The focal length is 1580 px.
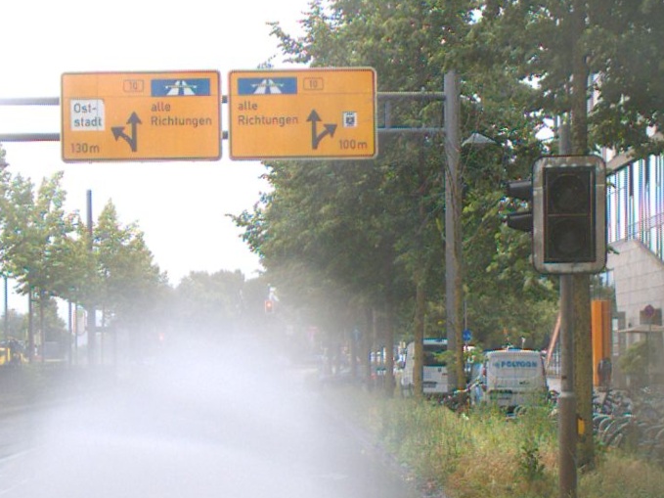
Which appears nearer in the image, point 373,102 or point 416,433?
point 416,433

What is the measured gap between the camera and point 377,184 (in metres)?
38.7

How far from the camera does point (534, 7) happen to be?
19.2 m

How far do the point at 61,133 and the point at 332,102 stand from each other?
18.1 feet

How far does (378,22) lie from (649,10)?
2171cm

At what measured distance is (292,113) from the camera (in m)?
32.1

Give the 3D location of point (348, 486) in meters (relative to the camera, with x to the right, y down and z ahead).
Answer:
(0.65, 8.93, 62.01)

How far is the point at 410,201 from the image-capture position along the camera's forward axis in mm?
37664

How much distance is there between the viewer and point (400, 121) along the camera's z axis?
37.6 m

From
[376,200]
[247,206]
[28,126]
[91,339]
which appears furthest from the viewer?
[91,339]

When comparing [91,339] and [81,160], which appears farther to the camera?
[91,339]

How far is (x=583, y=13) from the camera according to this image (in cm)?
1755

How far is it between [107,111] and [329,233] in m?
12.8

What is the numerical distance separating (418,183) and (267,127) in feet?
22.1

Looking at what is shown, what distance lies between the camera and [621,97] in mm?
18265

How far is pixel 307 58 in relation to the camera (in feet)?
125

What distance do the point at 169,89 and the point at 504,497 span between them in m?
17.6

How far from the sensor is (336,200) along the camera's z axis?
128 feet

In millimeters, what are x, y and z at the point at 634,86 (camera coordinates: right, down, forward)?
(3418, -1745, 18125)

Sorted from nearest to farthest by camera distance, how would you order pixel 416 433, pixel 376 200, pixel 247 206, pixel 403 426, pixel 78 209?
pixel 416 433 → pixel 403 426 → pixel 376 200 → pixel 247 206 → pixel 78 209

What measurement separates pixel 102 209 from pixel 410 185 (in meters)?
41.4

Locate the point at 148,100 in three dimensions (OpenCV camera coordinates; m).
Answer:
(-3.71, -2.84, 32.01)

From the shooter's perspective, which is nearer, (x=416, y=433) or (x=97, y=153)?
(x=416, y=433)
